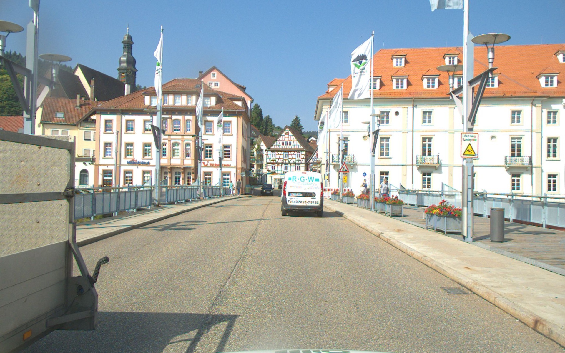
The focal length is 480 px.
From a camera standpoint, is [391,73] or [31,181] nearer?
[31,181]

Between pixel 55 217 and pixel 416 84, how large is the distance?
173 ft

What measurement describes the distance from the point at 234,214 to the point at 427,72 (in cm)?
3955

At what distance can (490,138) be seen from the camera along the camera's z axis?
164 feet

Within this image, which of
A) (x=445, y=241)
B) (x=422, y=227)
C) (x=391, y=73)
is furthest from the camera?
(x=391, y=73)

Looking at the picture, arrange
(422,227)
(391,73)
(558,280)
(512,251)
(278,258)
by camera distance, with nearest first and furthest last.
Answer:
(558,280), (278,258), (512,251), (422,227), (391,73)

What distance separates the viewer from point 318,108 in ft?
192

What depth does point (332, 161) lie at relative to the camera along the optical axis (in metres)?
52.7

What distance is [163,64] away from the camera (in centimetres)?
2395

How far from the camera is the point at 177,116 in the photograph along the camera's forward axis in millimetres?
62127

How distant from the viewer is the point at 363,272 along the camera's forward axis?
771 centimetres

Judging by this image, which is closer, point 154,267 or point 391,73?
point 154,267

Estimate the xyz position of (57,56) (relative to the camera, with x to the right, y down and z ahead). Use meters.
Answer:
(-6.30, -3.07, 13.01)

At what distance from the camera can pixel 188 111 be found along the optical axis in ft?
203

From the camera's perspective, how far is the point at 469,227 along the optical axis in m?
14.7

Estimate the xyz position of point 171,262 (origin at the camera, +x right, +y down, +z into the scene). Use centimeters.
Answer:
(-198, 145, 814)

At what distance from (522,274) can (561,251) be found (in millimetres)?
3312

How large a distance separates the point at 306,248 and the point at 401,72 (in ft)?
152

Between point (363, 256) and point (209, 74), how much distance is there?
216ft

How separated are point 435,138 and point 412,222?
121ft

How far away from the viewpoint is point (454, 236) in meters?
12.2

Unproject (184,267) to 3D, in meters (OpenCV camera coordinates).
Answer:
(-1.66, 1.44, 7.67)

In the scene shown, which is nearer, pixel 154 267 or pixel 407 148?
pixel 154 267
